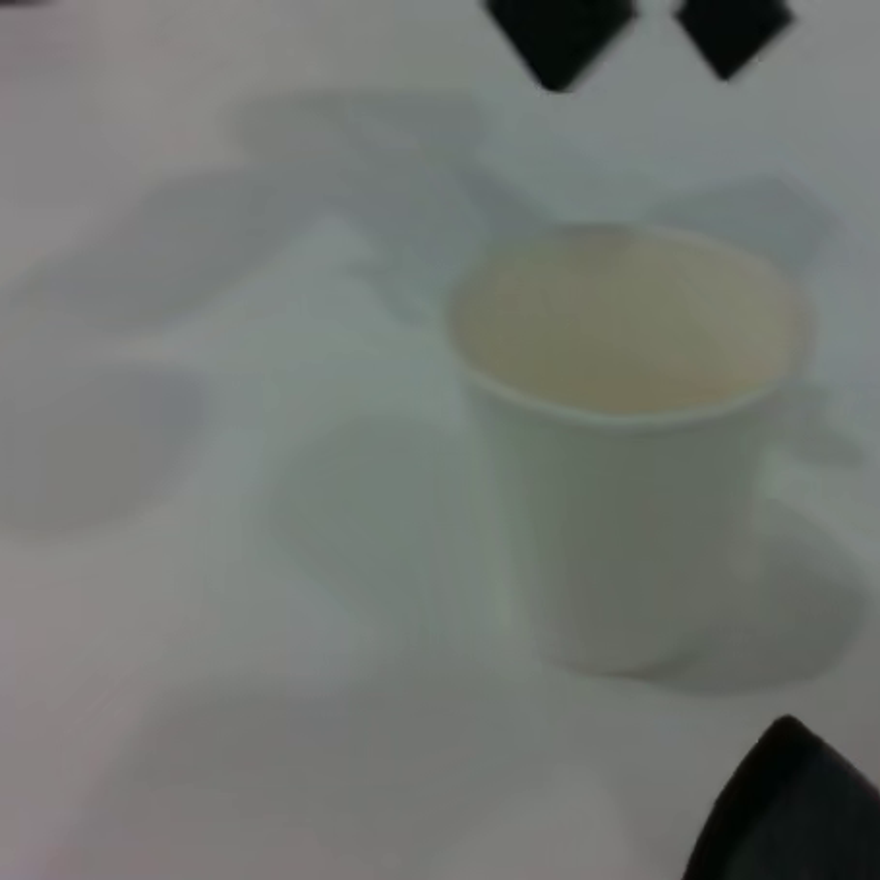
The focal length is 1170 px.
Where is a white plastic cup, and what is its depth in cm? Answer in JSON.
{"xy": [629, 445], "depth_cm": 21.6}
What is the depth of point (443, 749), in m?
0.257
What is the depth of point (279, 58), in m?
0.537
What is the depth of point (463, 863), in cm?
23.7
